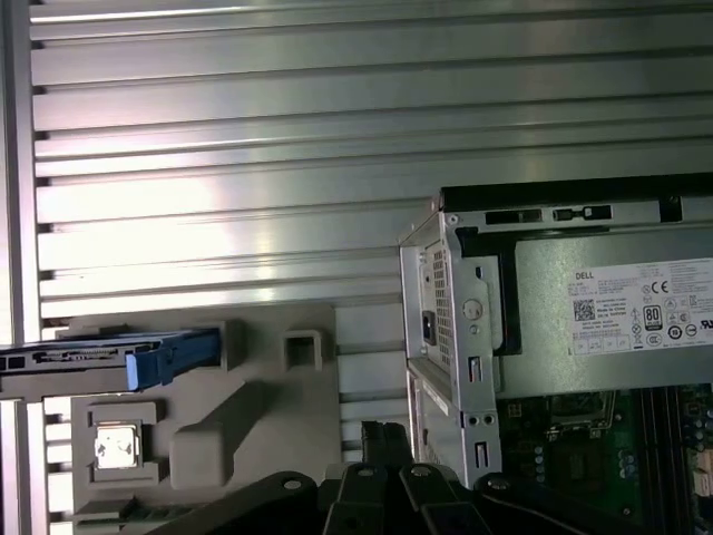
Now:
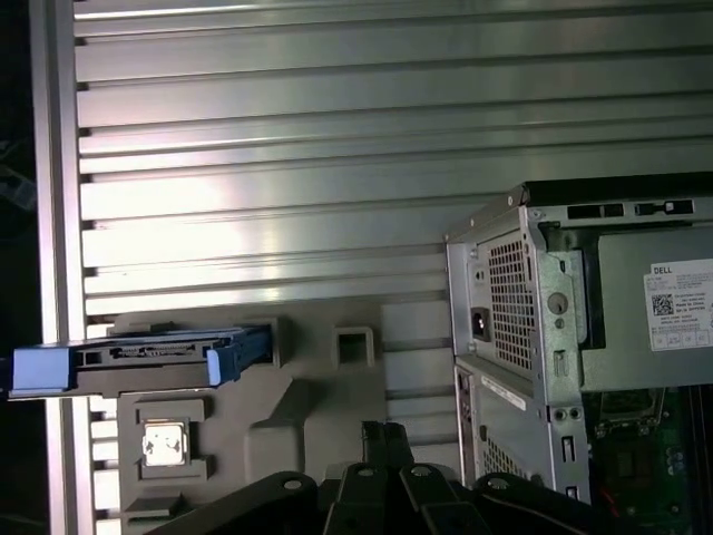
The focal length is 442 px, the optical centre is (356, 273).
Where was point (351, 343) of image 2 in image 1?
[306, 346]
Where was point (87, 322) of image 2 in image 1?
[42, 325]
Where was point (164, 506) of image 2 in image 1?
[115, 509]
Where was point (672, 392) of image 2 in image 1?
[624, 396]
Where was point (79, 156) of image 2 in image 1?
[35, 160]
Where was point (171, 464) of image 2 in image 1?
[123, 466]
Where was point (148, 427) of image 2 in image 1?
[100, 430]
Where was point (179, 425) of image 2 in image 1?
[131, 427]
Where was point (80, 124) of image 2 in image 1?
[36, 127]
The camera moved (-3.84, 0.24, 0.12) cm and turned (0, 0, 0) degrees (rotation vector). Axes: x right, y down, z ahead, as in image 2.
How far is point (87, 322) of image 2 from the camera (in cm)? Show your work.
Same point in image 1: (42, 325)
Lens distortion: small
Without the rotation = (42, 325) rotated by (0, 0, 0) degrees = (42, 325)
Shift in x = 42 - 87 = -45 px
Pixels from centre = 42 - 356 = -314 px
Depth = (focal length * move right - pixels from centre * move ahead) / shift = (442 * (-3.84) - (-314) * 0.12) / (-45) = (-1697.28 - (-37.68)) / (-45) = -1659.6 / (-45) = 36.9 cm
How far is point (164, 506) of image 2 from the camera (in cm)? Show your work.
Same point in image 1: (115, 509)
Lens distortion: small
Without the rotation = (115, 509) rotated by (0, 0, 0) degrees = (115, 509)
Shift in x = 115 - 164 = -49 px
Pixels from centre = 115 - 356 = -241 px
Depth = (focal length * move right - pixels from centre * move ahead) / shift = (442 * (-3.84) - (-241) * 0.12) / (-49) = (-1697.28 - (-28.92)) / (-49) = -1668.36 / (-49) = 34.0 cm
